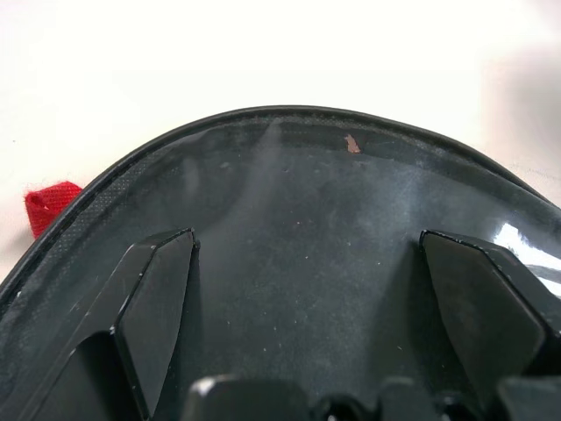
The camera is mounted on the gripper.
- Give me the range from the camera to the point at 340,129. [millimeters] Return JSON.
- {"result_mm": 125}
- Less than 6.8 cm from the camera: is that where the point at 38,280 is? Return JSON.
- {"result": false}
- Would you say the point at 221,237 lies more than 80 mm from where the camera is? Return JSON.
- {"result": true}
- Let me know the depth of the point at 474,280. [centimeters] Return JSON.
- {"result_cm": 7.6}
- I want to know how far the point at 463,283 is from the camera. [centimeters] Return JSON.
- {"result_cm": 8.1}
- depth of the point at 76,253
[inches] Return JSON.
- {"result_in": 3.8}
